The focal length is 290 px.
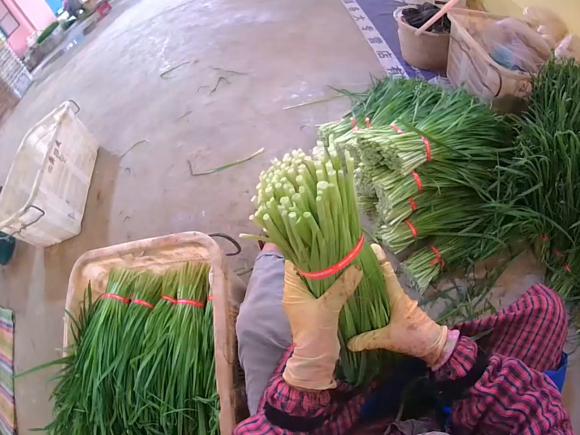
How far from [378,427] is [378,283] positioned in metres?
0.23

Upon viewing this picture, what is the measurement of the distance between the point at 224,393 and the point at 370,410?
24.4 cm

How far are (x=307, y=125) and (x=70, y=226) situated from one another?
1190 mm

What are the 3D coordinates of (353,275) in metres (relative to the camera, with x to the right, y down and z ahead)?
(0.065, 0.059, 0.288)

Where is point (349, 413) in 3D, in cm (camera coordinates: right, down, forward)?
(9.1, 29.8, 36.4)

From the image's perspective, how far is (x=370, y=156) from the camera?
0.70 m

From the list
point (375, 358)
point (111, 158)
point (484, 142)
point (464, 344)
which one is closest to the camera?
point (464, 344)

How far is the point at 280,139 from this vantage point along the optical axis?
110.5 centimetres

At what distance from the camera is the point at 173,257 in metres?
0.64

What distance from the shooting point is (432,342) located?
30.9cm

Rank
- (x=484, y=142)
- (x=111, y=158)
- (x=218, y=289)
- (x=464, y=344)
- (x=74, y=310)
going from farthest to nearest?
(x=111, y=158)
(x=484, y=142)
(x=74, y=310)
(x=218, y=289)
(x=464, y=344)

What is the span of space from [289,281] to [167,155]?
1.07 metres

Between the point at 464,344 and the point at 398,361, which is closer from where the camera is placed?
the point at 464,344

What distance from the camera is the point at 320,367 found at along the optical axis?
28.2 centimetres

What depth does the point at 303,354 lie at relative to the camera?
295 mm

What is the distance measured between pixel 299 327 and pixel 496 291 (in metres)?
0.73

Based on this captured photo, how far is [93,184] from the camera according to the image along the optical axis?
127.4 cm

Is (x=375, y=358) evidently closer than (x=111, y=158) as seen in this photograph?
Yes

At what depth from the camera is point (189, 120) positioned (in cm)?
126.0

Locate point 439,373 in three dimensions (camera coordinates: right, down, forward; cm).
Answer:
(19.2, 19.8, 29.6)

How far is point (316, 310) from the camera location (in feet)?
0.96

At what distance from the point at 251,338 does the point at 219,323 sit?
82mm

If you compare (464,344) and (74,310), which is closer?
(464,344)
